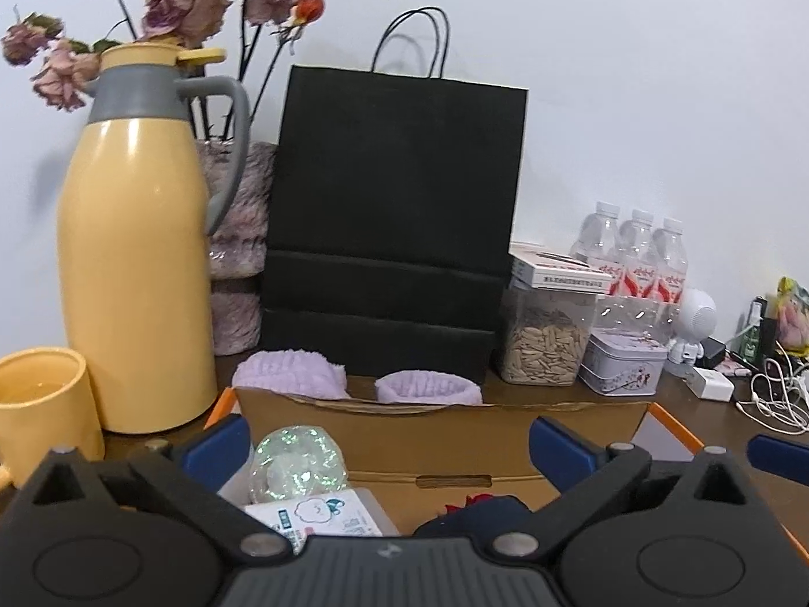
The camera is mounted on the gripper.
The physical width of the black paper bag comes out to 24.7 cm.
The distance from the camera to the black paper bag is 42.4 cm.
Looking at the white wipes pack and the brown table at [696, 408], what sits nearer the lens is the white wipes pack.
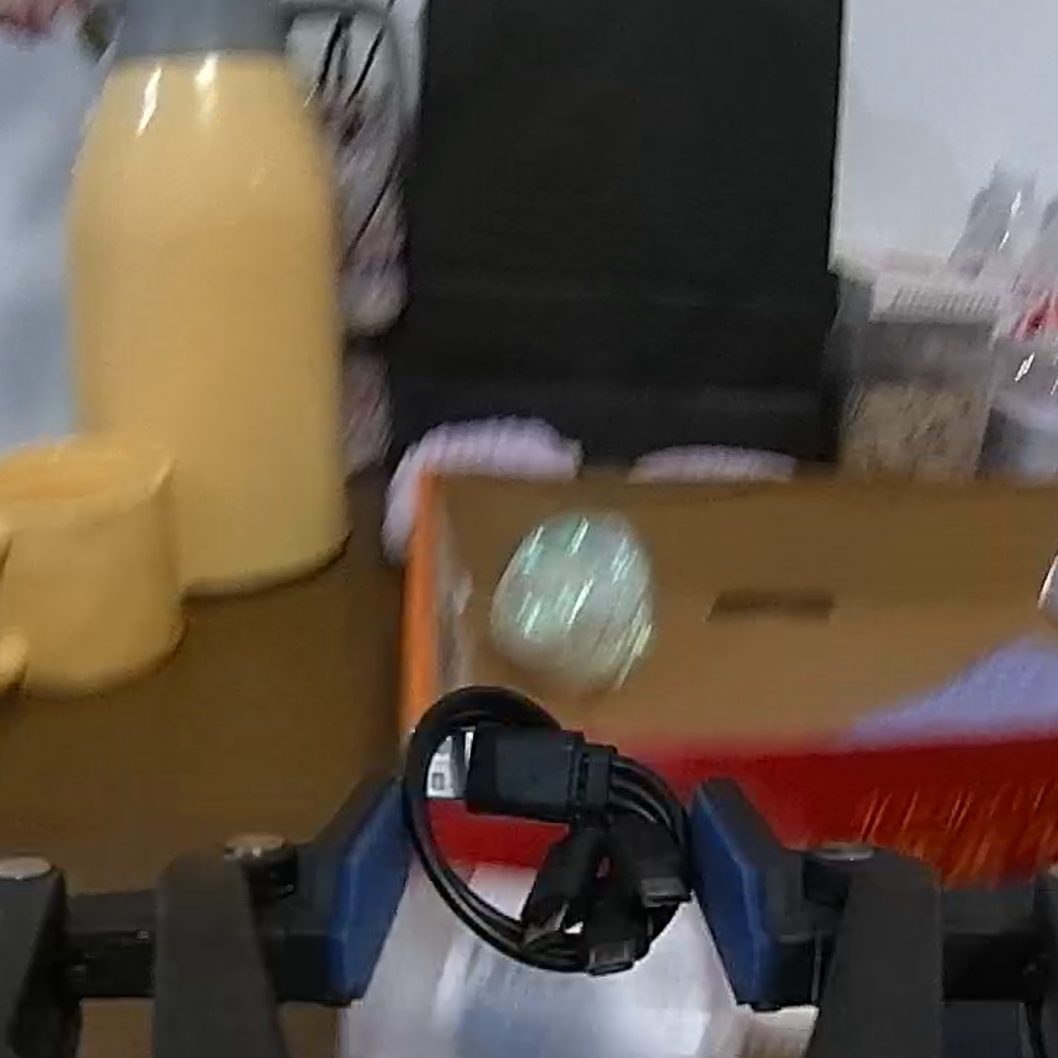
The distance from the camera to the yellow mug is 38.8 cm.
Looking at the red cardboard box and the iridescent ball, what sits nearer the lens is the red cardboard box.
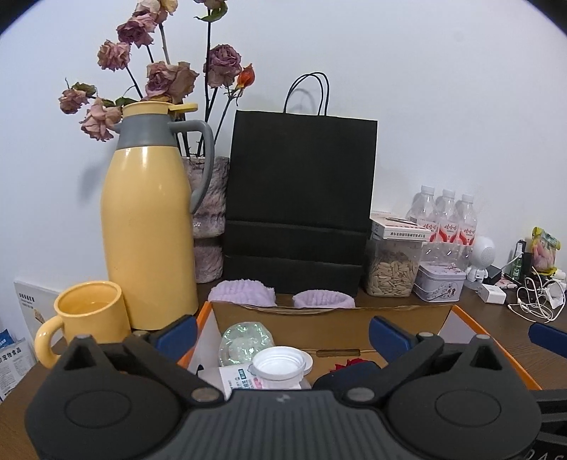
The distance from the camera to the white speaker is 50.8 cm.
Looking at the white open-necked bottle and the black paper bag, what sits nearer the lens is the white open-necked bottle.
